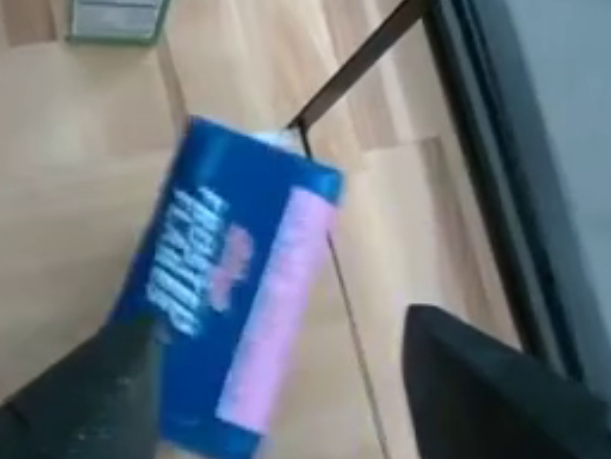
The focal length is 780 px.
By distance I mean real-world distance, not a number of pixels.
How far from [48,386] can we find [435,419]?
47mm

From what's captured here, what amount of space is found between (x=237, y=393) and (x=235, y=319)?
16 mm

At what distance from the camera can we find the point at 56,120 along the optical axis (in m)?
0.335

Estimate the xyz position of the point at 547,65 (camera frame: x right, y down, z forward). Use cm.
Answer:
(46.1, -31.5, 154.1)

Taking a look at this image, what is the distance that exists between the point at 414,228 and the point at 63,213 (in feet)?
0.564

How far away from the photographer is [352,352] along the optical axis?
31.0cm

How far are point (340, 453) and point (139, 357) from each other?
8.90 inches

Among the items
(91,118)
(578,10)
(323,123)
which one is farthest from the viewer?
(578,10)

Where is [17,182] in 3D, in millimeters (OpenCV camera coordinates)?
(-108, -17, 281)

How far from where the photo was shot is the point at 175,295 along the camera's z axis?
16.8cm

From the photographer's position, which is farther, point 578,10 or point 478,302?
point 578,10

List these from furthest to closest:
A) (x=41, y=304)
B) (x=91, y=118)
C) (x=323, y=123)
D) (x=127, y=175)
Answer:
1. (x=323, y=123)
2. (x=91, y=118)
3. (x=127, y=175)
4. (x=41, y=304)

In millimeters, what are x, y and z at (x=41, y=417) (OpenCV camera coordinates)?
(-25, 17, 70)

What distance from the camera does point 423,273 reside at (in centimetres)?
37.8

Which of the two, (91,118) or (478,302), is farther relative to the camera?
(478,302)

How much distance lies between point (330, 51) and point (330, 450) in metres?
0.193

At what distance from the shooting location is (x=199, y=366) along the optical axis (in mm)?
167

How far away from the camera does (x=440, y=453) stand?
0.314 ft

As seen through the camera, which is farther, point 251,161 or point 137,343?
point 251,161

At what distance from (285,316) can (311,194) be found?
2.9 cm

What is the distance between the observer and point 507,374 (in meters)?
0.085

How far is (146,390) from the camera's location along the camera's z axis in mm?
90

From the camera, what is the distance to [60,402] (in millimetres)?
74
